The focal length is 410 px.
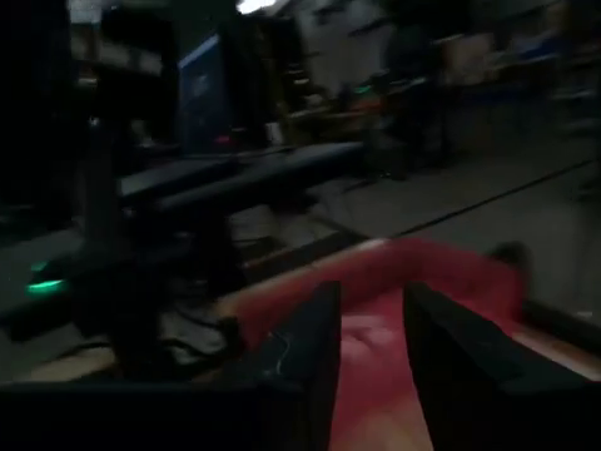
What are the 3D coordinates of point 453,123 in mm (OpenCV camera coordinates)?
(1872, -1246, 4808)

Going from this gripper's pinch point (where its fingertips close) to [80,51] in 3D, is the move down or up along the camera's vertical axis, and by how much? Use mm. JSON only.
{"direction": "up", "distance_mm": 116}

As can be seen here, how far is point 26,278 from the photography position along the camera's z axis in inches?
29.80

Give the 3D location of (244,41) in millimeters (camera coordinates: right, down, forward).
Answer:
(-102, -339, 759)

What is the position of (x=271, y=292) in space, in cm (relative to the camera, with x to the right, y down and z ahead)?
(-3.4, 7.8, 47.9)

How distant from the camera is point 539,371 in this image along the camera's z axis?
2.27 inches

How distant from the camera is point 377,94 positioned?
4.610 m

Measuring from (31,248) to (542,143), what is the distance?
4.902 meters

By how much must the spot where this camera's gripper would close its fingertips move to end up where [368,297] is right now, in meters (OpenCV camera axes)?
(0.067, 0.073, 0.403)

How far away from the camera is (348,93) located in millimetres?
4942

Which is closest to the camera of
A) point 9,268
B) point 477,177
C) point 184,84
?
point 9,268

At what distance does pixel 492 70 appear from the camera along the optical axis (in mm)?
4567

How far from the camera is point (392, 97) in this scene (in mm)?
4487

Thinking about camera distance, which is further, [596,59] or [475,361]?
[596,59]

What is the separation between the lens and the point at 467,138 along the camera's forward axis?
4.842 metres

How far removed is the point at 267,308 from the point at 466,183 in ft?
12.056

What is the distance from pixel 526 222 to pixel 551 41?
3.002m

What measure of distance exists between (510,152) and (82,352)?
4771 mm

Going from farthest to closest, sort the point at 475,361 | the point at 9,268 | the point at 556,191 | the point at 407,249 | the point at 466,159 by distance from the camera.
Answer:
the point at 466,159
the point at 556,191
the point at 9,268
the point at 407,249
the point at 475,361

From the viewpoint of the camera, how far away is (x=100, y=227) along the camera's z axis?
0.433 m

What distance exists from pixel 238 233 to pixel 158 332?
366 mm

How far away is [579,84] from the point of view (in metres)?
3.897

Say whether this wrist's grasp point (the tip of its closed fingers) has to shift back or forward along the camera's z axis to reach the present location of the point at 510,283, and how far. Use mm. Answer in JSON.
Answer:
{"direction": "forward", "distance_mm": 266}

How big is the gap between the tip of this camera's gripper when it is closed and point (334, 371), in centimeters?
2.7

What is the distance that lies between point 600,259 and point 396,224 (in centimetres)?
149.1

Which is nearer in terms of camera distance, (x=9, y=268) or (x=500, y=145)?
(x=9, y=268)
